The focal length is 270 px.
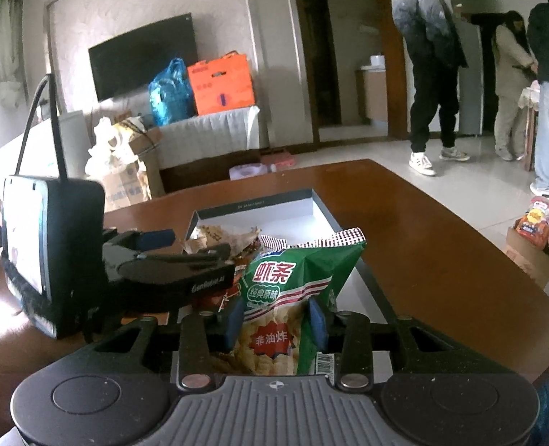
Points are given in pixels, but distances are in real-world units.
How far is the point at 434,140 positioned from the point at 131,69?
9.986 ft

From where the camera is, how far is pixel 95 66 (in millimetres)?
1620

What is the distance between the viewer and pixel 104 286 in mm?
131

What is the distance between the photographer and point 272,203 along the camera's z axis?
38.5cm

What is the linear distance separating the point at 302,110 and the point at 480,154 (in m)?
1.815

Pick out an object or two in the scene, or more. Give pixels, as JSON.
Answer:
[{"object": "green shrimp-chip bag", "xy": [289, 289]}]

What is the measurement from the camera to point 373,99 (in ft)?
9.935

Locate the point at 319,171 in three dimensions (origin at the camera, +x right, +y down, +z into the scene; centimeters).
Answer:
(9.3, -10.9, 55.1)

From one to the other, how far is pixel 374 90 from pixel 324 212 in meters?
3.310

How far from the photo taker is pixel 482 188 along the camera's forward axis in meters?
1.412

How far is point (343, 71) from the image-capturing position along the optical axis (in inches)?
126.34

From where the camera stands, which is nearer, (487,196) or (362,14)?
(487,196)

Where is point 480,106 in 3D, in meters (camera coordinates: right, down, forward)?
(2.530, -1.483, 2.334)

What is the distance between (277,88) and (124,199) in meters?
1.508

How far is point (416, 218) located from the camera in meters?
0.355

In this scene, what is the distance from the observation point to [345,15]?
2783mm

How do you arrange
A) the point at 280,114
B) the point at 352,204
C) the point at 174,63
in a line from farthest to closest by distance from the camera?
the point at 280,114
the point at 174,63
the point at 352,204
